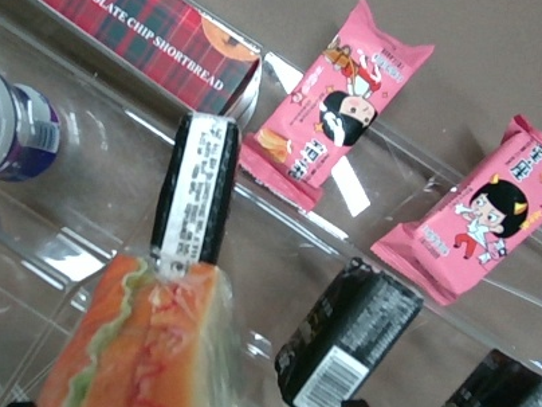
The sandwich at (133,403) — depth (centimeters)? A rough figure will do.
The camera is 13 centimeters from the sandwich at (133,403).
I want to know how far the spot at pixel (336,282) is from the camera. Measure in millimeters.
The camera is 264 millimeters from the spot at pixel (336,282).
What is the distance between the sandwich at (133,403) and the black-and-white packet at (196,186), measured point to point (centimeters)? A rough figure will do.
About 11 centimeters apart.
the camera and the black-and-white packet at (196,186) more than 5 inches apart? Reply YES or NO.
YES
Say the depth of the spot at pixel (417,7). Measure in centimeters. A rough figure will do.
Approximately 37 centimeters.
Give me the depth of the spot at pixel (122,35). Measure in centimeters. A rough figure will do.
I'd estimate 25 centimeters.
